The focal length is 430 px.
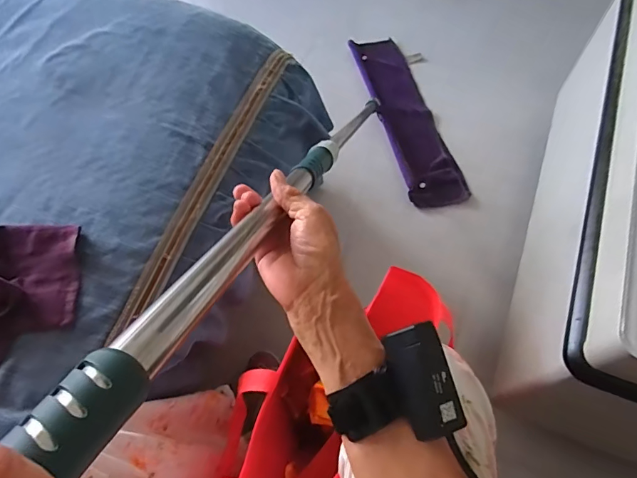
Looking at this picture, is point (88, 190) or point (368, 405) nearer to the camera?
point (368, 405)

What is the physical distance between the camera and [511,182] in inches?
39.31

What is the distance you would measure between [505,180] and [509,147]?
94mm

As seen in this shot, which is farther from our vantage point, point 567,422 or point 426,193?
point 567,422

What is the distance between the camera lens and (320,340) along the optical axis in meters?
0.309

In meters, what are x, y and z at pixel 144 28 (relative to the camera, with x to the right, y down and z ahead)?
(-0.257, -0.311, 0.647)

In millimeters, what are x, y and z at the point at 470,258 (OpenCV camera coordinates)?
(372, 50, 1038)

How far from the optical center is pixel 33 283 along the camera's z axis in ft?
1.492

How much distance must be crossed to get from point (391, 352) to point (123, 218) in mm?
367

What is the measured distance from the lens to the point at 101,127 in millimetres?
568

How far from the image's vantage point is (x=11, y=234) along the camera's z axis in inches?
18.55

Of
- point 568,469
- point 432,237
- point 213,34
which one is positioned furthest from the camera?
point 568,469

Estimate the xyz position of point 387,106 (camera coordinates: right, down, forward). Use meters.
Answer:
(0.177, -0.335, 1.101)

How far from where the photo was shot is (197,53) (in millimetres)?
627

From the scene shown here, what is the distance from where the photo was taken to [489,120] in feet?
3.607

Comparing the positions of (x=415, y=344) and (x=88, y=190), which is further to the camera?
(x=88, y=190)

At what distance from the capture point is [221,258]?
272 mm

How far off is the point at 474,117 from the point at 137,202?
2.964 ft

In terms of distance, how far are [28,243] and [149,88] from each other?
0.258 meters

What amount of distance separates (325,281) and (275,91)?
16.66 inches

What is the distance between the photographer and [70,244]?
1.516 feet

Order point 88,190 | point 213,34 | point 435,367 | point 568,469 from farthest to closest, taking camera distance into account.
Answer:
1. point 568,469
2. point 213,34
3. point 88,190
4. point 435,367

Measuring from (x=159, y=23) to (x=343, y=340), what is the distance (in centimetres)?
58.0
